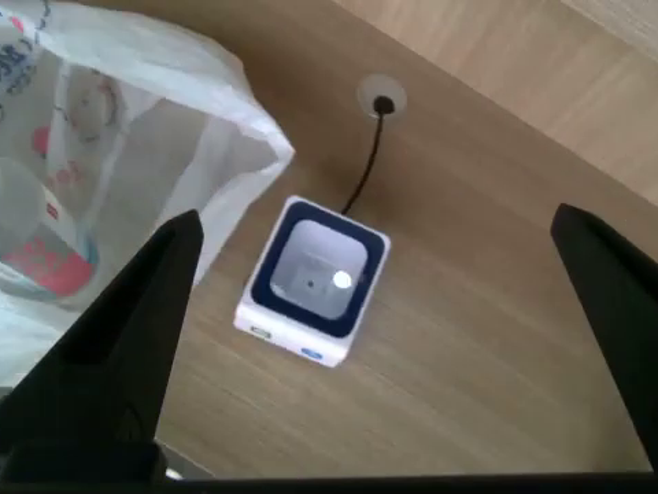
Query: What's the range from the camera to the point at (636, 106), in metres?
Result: Maybe 0.443 m.
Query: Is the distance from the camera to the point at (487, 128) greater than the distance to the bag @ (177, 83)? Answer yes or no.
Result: Yes
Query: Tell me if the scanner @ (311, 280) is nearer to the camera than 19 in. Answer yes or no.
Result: Yes
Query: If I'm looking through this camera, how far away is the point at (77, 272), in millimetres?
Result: 316 mm from the camera.
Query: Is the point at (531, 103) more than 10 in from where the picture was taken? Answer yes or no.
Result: Yes
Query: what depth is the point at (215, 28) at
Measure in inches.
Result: Approximately 19.1 in.
